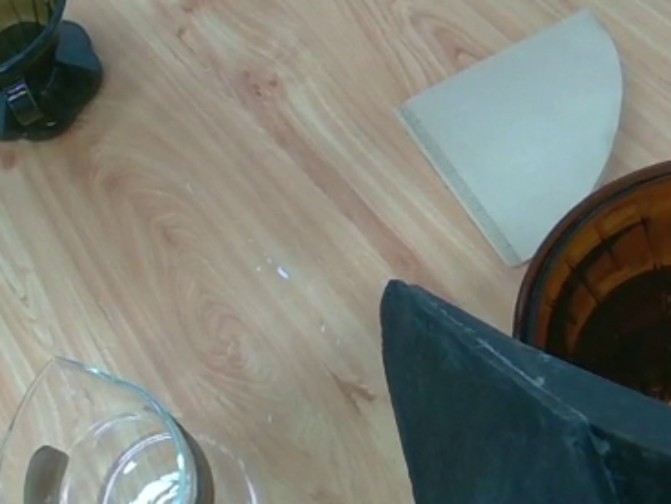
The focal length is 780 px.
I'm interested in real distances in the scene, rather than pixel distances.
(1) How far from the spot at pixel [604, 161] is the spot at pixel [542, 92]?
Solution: 53 millimetres.
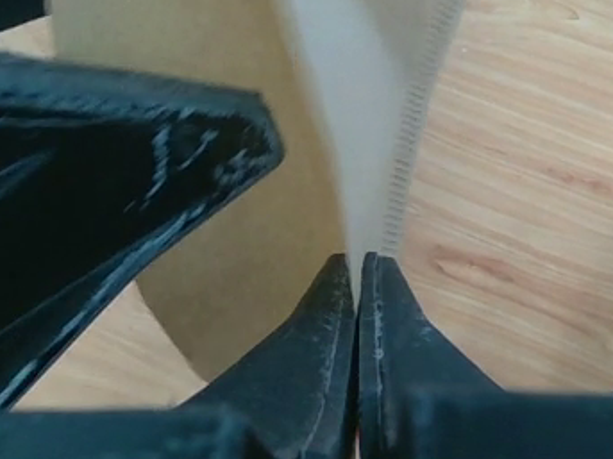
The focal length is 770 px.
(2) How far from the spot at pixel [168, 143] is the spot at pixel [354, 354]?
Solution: 38 millimetres.
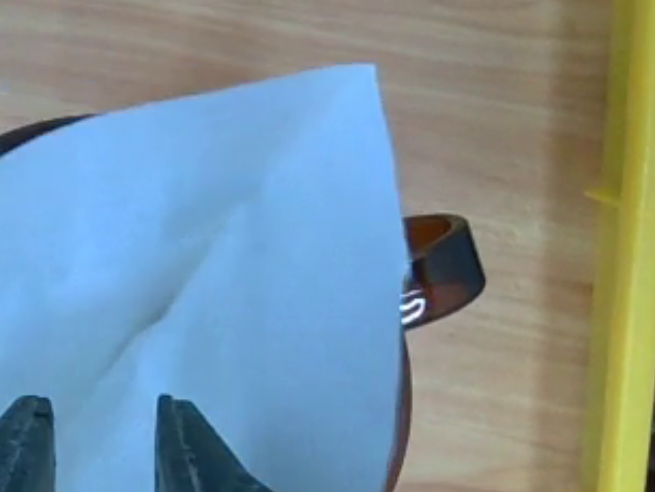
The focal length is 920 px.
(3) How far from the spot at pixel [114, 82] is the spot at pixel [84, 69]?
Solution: 13 millimetres.
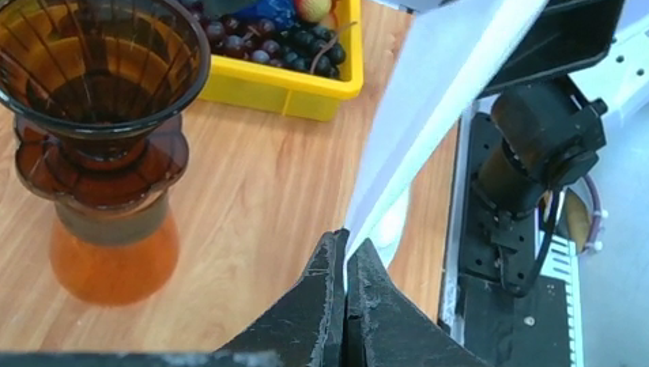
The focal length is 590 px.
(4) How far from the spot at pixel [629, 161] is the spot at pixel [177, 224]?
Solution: 501 millimetres.
